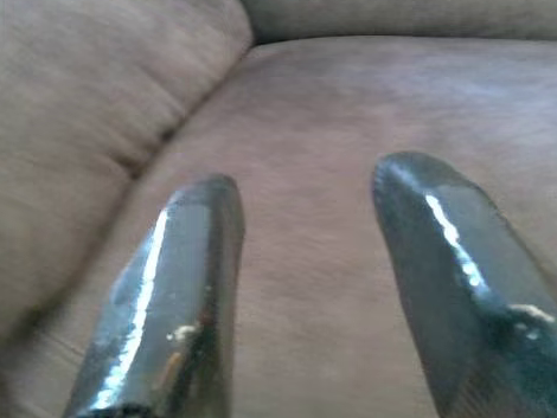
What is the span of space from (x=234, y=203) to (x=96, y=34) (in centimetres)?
31.8

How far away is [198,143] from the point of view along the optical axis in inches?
14.60

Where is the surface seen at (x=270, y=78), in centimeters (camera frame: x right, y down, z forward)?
(-0.9, -12.9, 46.9)

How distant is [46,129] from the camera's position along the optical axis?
10.59 inches

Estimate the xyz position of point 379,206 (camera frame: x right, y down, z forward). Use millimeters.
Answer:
(21, -1, 102)

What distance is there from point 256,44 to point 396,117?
1.078 ft

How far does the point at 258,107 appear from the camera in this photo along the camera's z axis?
16.16 inches

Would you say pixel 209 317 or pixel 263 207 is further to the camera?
pixel 263 207

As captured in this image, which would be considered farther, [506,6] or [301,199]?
[506,6]

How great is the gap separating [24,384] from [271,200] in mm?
182

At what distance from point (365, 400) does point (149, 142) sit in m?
0.232

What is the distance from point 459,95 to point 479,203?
0.357 metres

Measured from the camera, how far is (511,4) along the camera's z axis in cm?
57.2

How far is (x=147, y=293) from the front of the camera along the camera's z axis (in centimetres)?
6.0

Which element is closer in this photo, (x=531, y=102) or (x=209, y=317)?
(x=209, y=317)

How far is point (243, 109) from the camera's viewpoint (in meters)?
0.411

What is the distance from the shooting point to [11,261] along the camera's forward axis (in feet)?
0.771

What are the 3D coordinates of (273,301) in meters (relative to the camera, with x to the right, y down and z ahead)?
(-0.004, 0.050, 0.263)

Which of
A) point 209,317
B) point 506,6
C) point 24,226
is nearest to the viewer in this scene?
point 209,317

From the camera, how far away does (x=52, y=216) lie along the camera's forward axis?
0.838ft

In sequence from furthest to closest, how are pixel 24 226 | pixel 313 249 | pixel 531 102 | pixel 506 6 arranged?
1. pixel 506 6
2. pixel 531 102
3. pixel 313 249
4. pixel 24 226

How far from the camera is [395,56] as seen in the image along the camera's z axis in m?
0.494

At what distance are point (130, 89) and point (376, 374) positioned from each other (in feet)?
0.838
